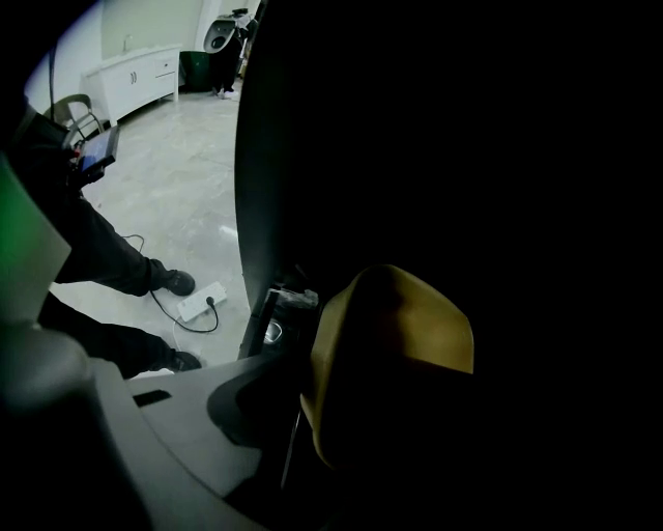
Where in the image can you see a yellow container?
[393, 341]

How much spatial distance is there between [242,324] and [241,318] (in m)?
0.025

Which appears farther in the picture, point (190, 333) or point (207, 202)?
point (207, 202)

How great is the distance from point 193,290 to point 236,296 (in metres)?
0.215

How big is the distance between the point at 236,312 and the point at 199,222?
542 mm

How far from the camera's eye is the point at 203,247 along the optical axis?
2.237 feet

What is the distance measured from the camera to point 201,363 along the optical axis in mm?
534

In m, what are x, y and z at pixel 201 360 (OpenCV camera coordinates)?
(-0.587, 0.422, 0.538)

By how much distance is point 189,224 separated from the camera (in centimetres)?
67.2

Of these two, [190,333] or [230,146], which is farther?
[230,146]

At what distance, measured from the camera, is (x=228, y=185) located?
0.843m

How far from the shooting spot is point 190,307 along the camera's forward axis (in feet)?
1.885

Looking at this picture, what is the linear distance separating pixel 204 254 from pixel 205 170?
640 mm

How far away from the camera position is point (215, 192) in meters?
0.792

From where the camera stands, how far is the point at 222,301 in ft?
2.157

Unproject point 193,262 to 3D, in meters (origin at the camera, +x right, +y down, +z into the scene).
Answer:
(-0.680, -0.028, 0.637)

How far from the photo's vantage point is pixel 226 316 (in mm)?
648

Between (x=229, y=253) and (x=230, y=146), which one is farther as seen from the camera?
(x=230, y=146)
